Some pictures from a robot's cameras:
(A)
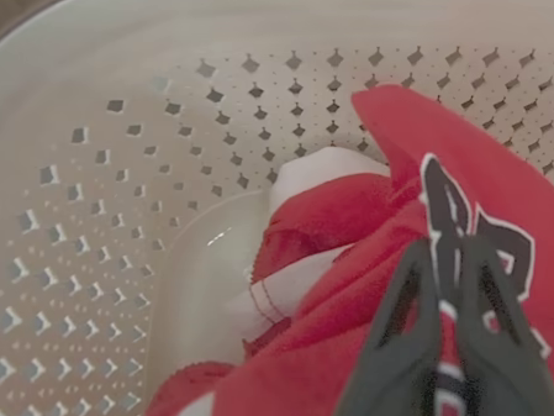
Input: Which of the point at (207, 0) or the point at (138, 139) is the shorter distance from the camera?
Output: the point at (207, 0)
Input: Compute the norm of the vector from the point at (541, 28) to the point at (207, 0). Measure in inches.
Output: 4.0 inches
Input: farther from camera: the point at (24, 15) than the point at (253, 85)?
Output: no
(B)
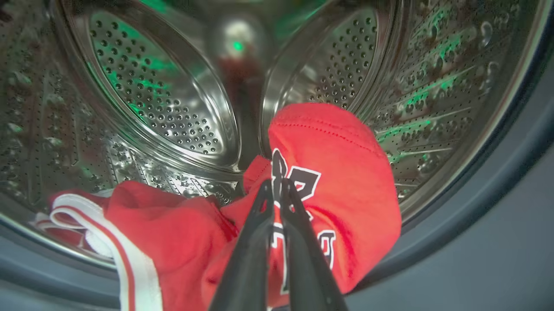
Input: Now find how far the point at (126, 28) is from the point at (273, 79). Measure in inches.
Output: 9.4 inches
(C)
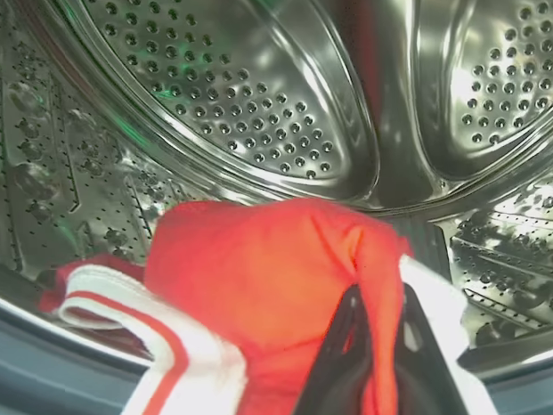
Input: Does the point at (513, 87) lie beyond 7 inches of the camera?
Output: yes
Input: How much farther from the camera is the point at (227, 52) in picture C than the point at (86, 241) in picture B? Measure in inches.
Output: 10.8 inches
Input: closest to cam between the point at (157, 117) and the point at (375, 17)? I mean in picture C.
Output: the point at (375, 17)
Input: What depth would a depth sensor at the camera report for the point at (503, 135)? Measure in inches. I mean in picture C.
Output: 15.4 inches
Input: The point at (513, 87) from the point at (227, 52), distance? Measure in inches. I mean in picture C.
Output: 10.2 inches
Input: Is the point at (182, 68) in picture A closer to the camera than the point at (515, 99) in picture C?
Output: yes
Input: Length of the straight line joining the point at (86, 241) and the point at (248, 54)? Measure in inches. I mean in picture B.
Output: 12.4 inches
